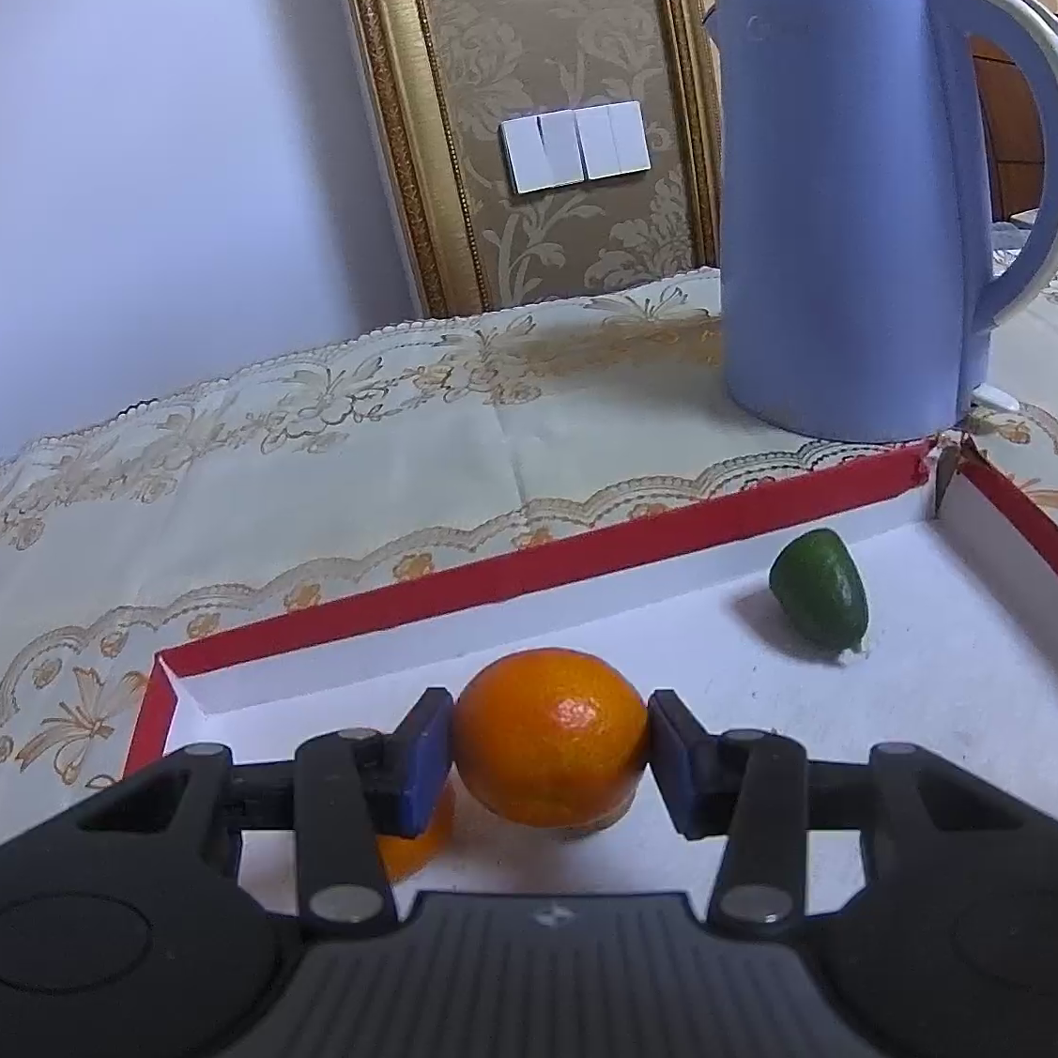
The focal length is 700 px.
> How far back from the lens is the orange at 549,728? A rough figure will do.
approximately 0.13 metres
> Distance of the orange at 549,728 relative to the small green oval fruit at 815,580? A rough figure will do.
approximately 0.12 metres
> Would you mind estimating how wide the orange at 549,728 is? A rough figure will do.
approximately 0.04 metres
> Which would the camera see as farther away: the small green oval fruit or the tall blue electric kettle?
the tall blue electric kettle
